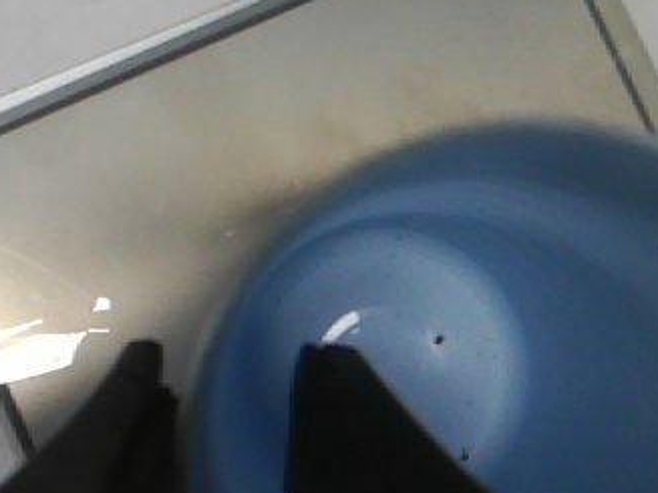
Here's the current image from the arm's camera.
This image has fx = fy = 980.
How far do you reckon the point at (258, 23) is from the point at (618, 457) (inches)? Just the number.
3.8
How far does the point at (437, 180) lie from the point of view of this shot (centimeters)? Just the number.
16.5
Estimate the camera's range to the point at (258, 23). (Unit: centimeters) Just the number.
18.4
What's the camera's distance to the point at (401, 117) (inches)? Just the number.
7.4
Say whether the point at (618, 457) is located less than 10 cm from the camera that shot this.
no
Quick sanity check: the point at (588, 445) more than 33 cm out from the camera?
no
